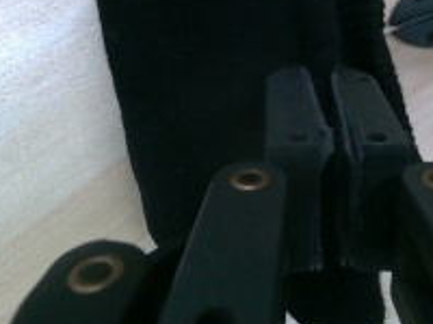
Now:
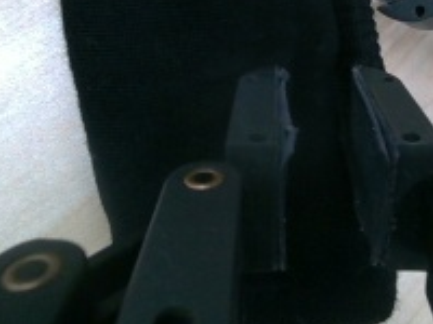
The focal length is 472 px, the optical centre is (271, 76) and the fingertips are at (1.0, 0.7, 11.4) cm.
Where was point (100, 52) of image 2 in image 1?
[134, 50]
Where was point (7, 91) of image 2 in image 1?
[44, 65]
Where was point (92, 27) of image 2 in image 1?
[127, 26]
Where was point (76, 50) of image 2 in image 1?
[113, 47]
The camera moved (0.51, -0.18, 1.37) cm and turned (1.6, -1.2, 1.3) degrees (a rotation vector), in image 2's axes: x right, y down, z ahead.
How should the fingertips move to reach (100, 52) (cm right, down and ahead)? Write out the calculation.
Same point in image 1: (134, 50)
Lens distortion: small
With the camera's turn undone = (134, 50) rotated by (-1.6, 1.2, -1.3) degrees = (144, 66)
Disparity in x = 144 - 100 = 44 px
Pixels from centre = 144 - 271 = -127 px
Depth = (focal length · move right - pixels from centre · move ahead) / disparity = (472 · 0.51 - (-127) · 1.37) / 44 = (240.72 - (-173.99)) / 44 = 414.71 / 44 = 9.4 cm
Right of the camera = (x - centre x) · depth / focal length = (100 - 271) · 9.4 / 472 = -3.4 cm
Down from the camera = (y - centre y) · depth / focal length = (52 - 76) · 9.4 / 472 = -0.5 cm
From the fingertips = (right, down, depth) - fingertips = (-3.4, -0.5, 9.4) - (1.0, 0.7, 11.4) = (-4.4, -1.2, -2.0) cm
Between the fingers? maybe
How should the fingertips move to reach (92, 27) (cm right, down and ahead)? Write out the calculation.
Same point in image 1: (127, 26)
Lens distortion: small
With the camera's turn undone = (127, 26) rotated by (-1.6, 1.2, -1.3) degrees = (137, 43)
Disparity in x = 137 - 92 = 45 px
Pixels from centre = 137 - 271 = -134 px
Depth = (focal length · move right - pixels from centre · move ahead) / disparity = (472 · 0.51 - (-134) · 1.37) / 45 = (240.72 - (-183.58)) / 45 = 424.3 / 45 = 9.4 cm
Right of the camera = (x - centre x) · depth / focal length = (92 - 271) · 9.4 / 472 = -3.6 cm
Down from the camera = (y - centre y) · depth / focal length = (27 - 76) · 9.4 / 472 = -1.0 cm
From the fingertips = (right, down, depth) - fingertips = (-3.6, -1.0, 9.4) - (1.0, 0.7, 11.4) = (-4.6, -1.7, -2.0) cm
Between the fingers? no
